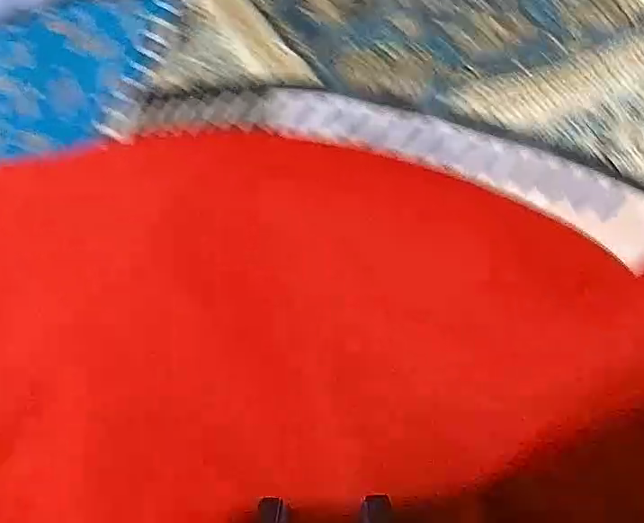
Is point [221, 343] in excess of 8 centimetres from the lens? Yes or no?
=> Yes.
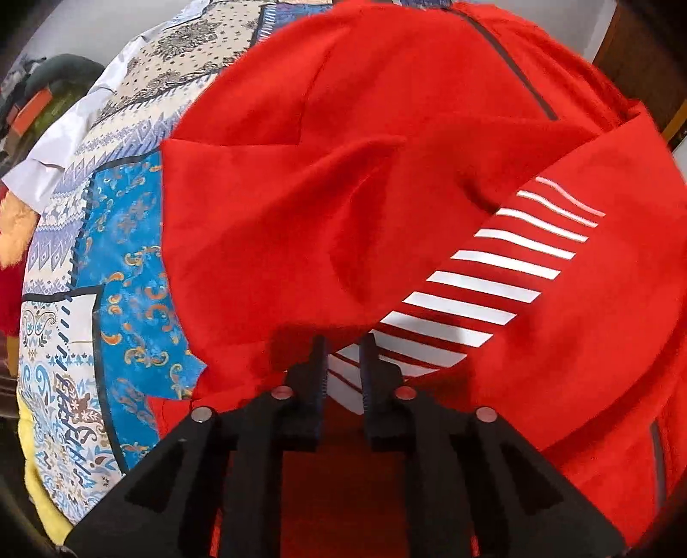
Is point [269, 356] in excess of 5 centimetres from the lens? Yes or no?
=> Yes.
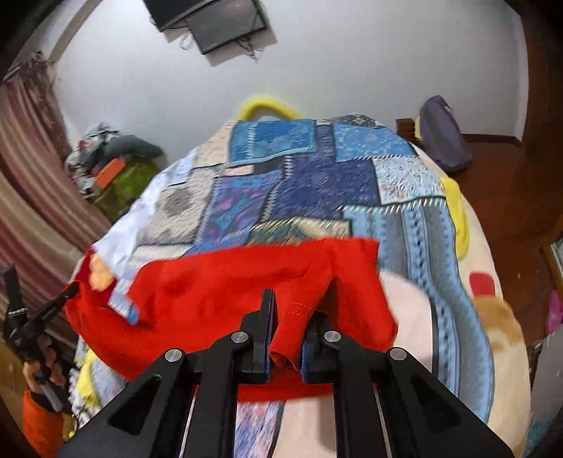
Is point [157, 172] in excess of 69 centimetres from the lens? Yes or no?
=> Yes.
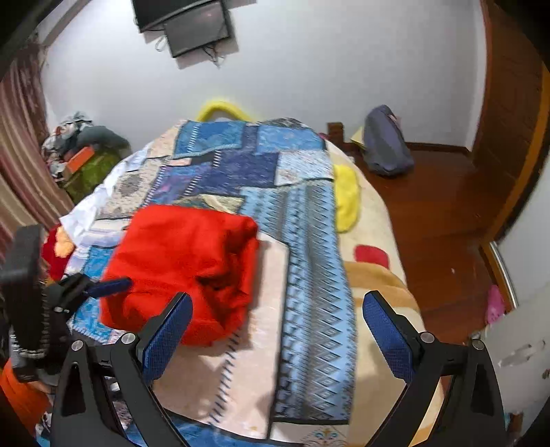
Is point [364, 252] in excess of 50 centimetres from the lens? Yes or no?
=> No.
